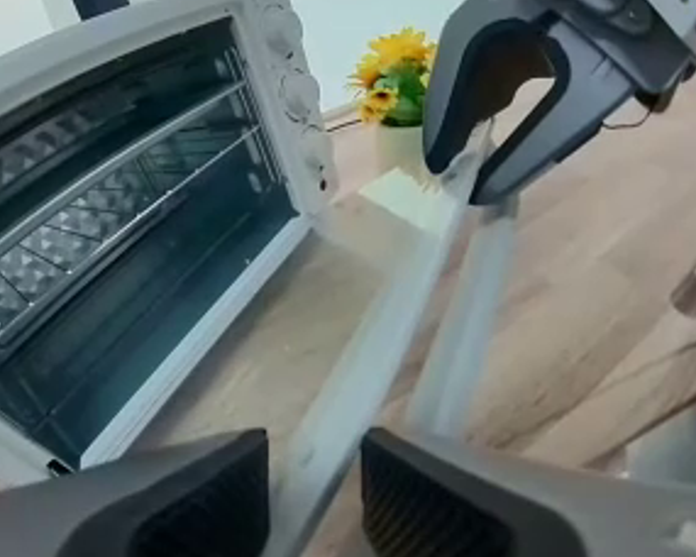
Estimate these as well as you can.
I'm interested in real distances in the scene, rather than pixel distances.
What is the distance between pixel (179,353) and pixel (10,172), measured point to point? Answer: 28.9 cm.
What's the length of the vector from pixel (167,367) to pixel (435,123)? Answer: 26.5 cm.
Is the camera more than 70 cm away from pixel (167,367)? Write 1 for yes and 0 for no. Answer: 0
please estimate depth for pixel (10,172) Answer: 29.7 cm.
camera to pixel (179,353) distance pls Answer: 28.5 cm.
